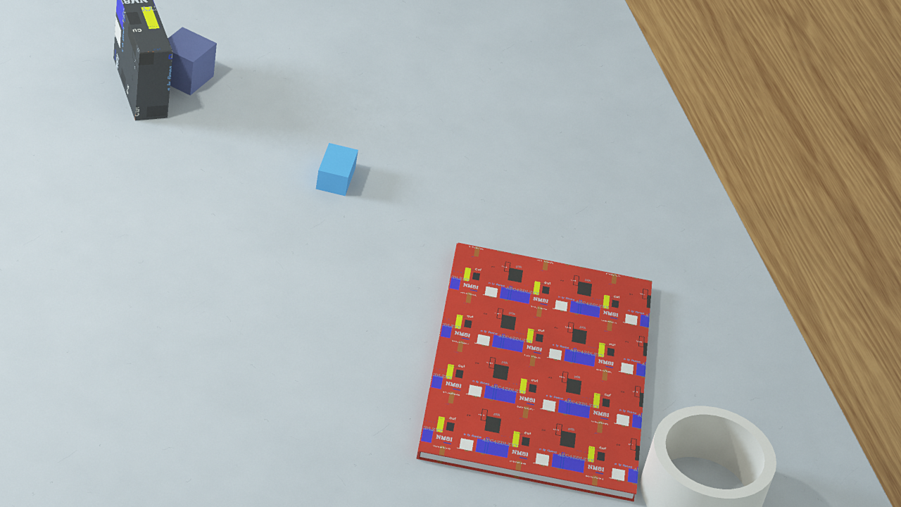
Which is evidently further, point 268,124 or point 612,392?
point 268,124

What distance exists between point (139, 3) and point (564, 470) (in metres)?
0.584

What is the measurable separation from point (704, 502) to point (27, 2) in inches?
32.17

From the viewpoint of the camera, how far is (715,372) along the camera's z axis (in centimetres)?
169.7

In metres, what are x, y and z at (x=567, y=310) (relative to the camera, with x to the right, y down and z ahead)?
(0.096, 0.047, 1.711)

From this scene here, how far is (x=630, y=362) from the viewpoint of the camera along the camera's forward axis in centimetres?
167.7

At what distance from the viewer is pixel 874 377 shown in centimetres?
273.3

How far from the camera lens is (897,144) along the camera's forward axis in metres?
3.131

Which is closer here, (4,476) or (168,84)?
(4,476)

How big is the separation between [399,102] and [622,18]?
0.932 ft

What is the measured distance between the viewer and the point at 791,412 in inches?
65.96

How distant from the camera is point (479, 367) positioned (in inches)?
64.77

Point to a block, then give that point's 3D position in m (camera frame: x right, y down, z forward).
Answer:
(336, 169), at (-0.098, -0.072, 1.784)

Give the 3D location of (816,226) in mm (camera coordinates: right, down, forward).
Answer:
(520, -38, 2952)

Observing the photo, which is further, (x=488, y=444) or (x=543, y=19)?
(x=543, y=19)

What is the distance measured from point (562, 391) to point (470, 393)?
0.075 metres

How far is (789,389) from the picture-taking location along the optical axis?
1696 mm

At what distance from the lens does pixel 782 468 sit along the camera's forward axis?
5.336 ft
